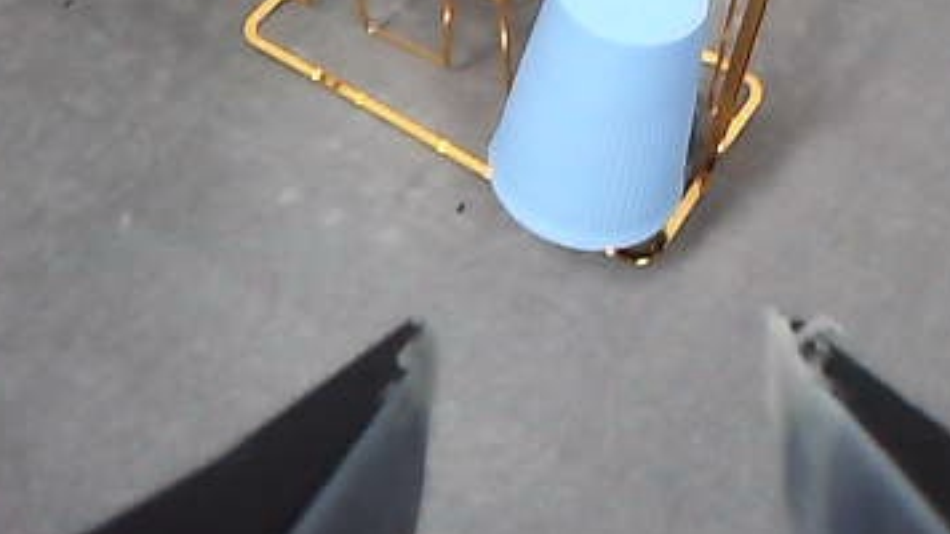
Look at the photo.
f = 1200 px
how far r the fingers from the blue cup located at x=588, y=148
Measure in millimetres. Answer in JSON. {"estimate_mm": 289}
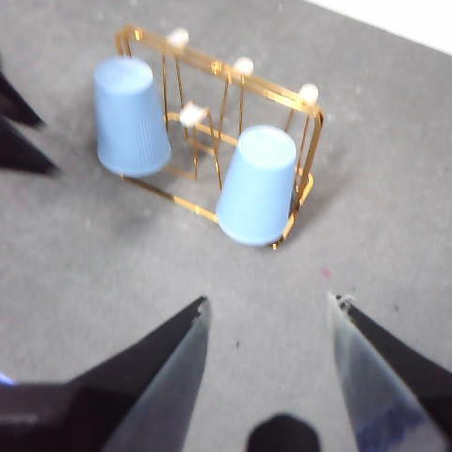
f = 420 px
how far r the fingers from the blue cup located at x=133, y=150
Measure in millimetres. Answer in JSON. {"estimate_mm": 377}
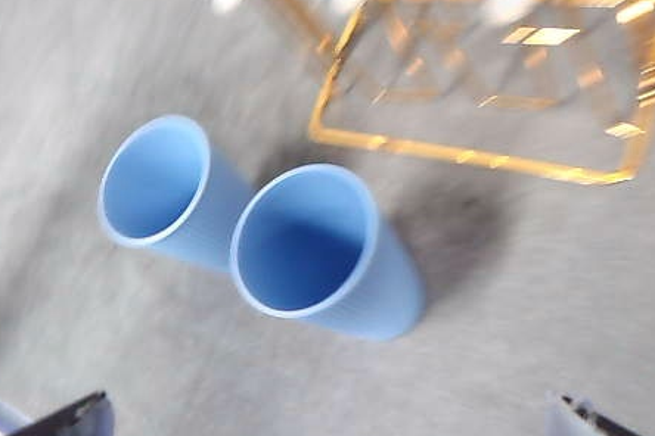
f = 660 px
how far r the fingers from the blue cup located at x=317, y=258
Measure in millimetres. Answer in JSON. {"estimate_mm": 283}
